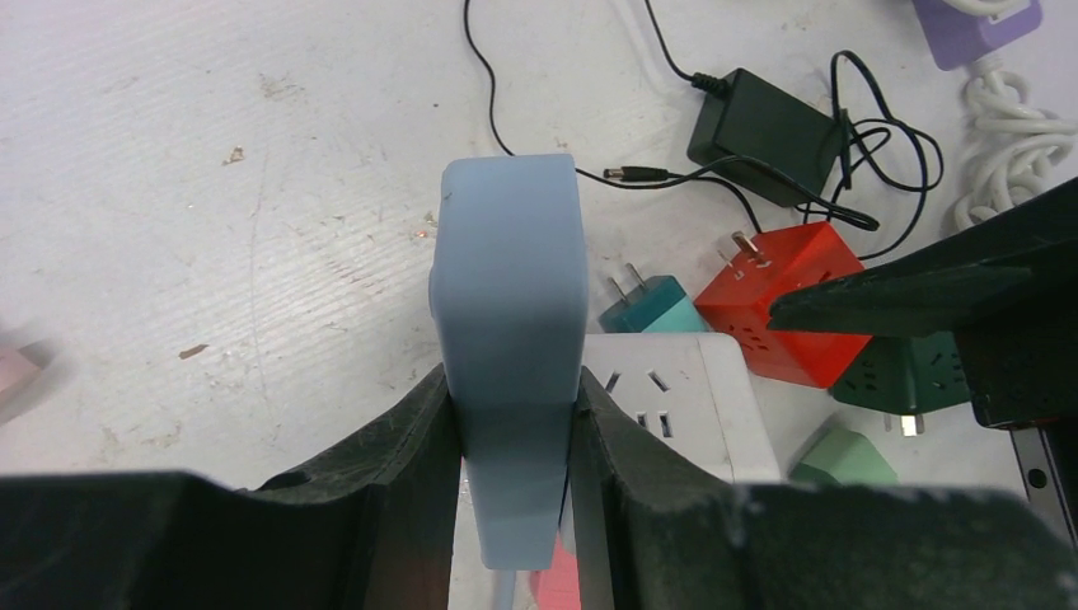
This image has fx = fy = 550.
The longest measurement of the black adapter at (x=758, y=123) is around 78mm.
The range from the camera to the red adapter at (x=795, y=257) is 259mm.
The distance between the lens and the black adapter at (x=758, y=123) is 284mm.
